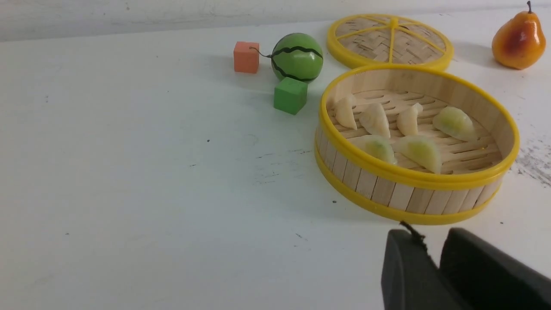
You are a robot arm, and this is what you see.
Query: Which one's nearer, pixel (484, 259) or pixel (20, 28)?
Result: pixel (484, 259)
